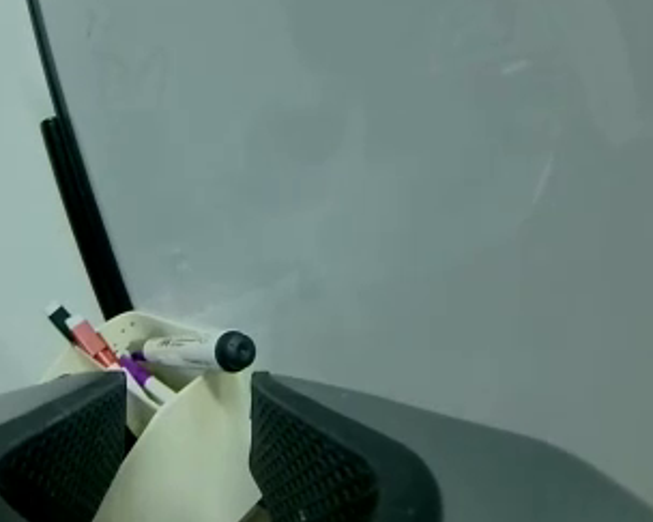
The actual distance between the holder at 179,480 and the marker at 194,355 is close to 59mm.
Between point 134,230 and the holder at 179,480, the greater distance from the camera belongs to point 134,230.
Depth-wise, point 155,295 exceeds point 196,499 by 59mm.
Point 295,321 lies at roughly 140mm from the camera.
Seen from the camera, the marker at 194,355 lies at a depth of 136mm.
